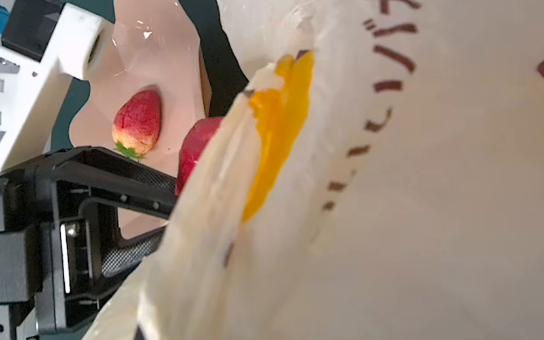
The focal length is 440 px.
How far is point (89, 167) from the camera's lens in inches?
7.78

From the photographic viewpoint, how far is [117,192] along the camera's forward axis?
199 millimetres

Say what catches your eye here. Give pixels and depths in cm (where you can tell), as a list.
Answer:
- deep red glossy fruit [199,144]
- strawberry [136,124]: 47.1 cm

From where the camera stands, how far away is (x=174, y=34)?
46.6 centimetres

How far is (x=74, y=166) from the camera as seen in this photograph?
0.629ft

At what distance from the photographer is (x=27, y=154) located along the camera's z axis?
196 millimetres

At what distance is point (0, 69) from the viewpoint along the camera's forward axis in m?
0.20

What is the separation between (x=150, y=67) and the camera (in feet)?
1.65
